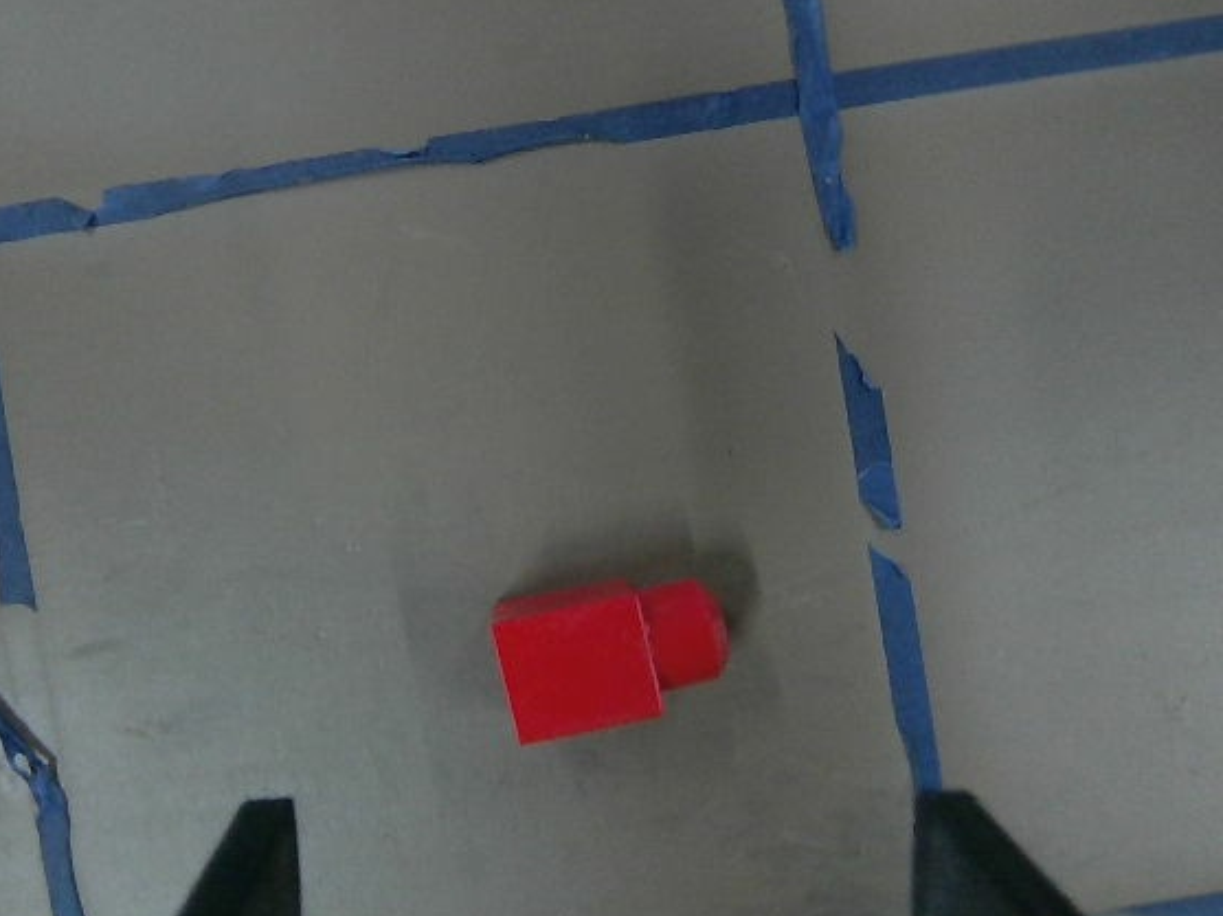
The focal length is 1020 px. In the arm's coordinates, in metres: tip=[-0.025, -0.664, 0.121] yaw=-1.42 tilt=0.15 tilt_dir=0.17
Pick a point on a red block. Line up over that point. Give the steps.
Red block: pixel (591, 657)
Spot straight below the gripper: (580, 709)
Error right in the image ≈ 0.003 m
Error up in the image ≈ 0.012 m
Image right, in the arm's axes = (cos(yaw), sin(yaw)) = (cos(-1.42), sin(-1.42)) = (0.150, -0.989)
Image up, in the arm's axes = (-sin(yaw), cos(yaw)) = (0.989, 0.150)
Move = error right × image right + error up × image up = 0.003 × (0.150, -0.989) + 0.012 × (0.989, 0.150) = (0.012, -0.001) m
New position = tip + move = (-0.025, -0.664) + (0.012, -0.001) = (-0.013, -0.665) m
Distance to move = √(0.012² + (-0.001)²) = 0.012 m
Lined up before moving (within 0.02 m)? 0.012 < 0.02, so yes
